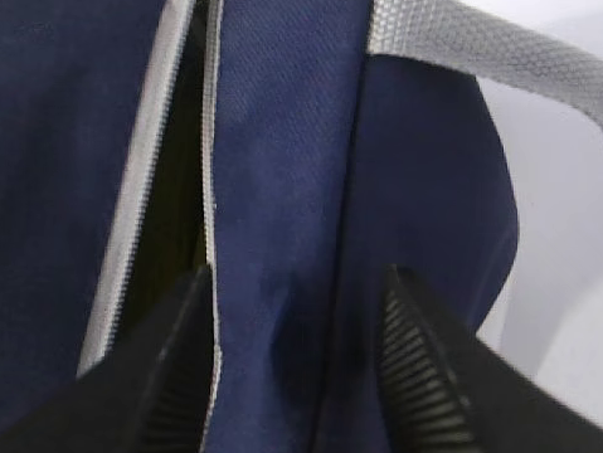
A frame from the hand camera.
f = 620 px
depth of the surface at x=334, y=248 ... 4.6 inches.
measured depth of the surface at x=516, y=126 ... 12.6 inches.
the surface at x=270, y=135 z-depth ... 4.8 inches.
the surface at x=329, y=115 camera distance ... 4.7 inches.
the surface at x=304, y=390 z distance from camera ... 4.6 inches.
